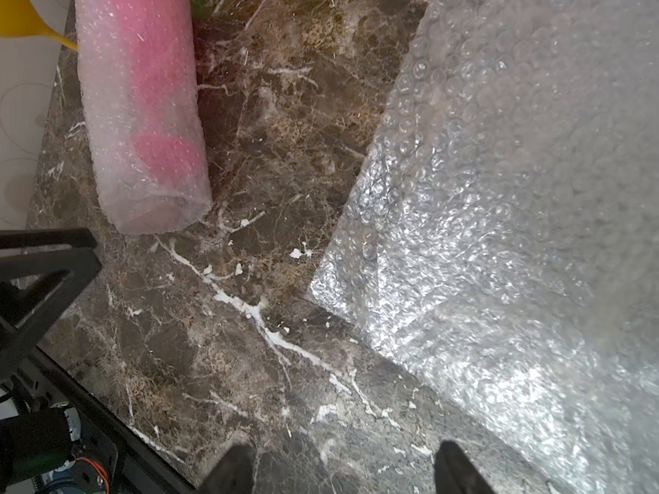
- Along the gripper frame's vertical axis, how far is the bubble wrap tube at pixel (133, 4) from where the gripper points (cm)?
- 13.7 cm up
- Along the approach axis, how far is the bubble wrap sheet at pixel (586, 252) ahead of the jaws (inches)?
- ~3.9 in
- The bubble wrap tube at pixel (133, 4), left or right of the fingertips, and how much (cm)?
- 17.8 cm left
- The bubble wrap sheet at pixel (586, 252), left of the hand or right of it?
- right
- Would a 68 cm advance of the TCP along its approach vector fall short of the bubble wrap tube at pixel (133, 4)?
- nope
